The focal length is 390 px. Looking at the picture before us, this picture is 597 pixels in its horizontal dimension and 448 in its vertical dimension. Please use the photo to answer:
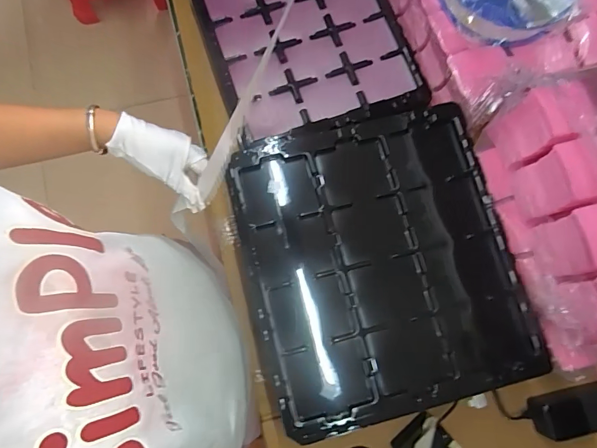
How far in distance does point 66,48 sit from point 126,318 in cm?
201.6

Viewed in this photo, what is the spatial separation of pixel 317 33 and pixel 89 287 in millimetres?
611

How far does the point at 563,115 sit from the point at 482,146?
4.50 inches

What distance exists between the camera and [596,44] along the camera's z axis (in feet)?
2.03

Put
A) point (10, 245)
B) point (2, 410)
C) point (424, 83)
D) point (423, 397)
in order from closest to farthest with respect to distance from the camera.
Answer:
point (2, 410) → point (10, 245) → point (423, 397) → point (424, 83)

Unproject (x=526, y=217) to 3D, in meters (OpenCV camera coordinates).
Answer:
(0.315, -0.010, 0.545)

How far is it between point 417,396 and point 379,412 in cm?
5.1

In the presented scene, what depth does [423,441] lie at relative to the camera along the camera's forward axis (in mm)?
555

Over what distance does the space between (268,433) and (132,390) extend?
0.41 meters

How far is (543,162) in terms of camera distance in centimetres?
50.9

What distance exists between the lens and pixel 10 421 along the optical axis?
0.19 metres

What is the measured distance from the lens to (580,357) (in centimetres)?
51.7

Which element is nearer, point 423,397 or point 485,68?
point 423,397

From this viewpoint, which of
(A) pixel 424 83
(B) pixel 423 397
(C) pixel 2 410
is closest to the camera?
(C) pixel 2 410

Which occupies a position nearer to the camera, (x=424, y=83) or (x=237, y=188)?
(x=237, y=188)

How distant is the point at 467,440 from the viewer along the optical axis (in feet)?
2.01

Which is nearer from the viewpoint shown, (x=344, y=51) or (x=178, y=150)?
(x=178, y=150)

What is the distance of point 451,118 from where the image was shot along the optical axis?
0.54 m

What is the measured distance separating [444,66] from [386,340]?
0.43 m

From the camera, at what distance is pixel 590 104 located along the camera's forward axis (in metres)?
0.47

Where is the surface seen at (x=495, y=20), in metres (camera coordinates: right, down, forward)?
(0.284, -0.295, 0.572)

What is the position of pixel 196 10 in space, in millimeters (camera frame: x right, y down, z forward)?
(-186, -387, 717)

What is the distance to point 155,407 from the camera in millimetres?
280
